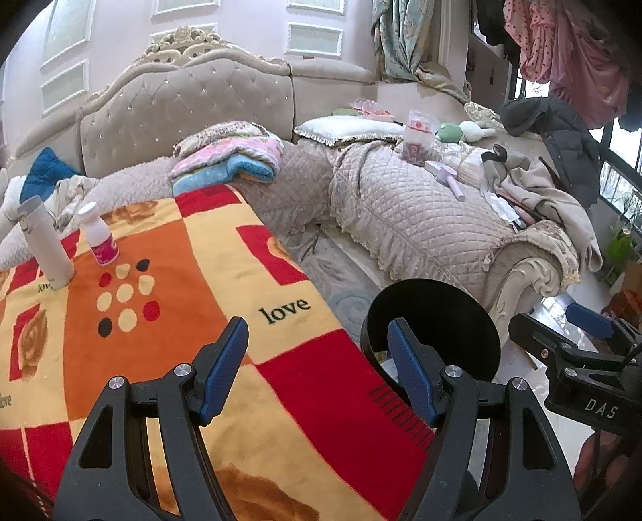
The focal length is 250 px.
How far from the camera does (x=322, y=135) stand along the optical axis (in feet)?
4.355

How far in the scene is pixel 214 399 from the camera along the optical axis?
70mm

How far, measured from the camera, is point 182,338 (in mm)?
234

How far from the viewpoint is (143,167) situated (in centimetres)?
102.7

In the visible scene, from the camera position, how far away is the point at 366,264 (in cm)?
110.9

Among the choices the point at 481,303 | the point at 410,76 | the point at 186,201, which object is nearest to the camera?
the point at 186,201

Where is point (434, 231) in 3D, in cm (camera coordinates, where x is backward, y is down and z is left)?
(-73.5, -10.1, -37.8)

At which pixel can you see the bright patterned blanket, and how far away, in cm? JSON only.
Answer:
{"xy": [169, 305], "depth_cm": 26.5}

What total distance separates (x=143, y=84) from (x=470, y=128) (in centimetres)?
188.7

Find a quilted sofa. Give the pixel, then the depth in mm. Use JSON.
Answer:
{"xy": [421, 217], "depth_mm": 778}

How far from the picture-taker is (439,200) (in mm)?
762

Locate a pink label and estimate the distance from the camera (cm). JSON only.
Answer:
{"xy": [105, 252], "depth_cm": 30.4}

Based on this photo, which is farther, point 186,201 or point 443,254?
point 443,254

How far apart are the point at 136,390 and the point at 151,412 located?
0.010 meters

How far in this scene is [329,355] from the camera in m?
0.239

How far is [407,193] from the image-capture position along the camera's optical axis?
0.844 metres

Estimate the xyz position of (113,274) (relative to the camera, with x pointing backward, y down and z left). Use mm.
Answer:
(-297, 20, 328)

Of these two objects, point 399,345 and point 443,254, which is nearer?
point 399,345

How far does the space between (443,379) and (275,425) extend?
0.163 meters

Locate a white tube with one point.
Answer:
(46,245)

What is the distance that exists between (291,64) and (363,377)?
1.906 meters
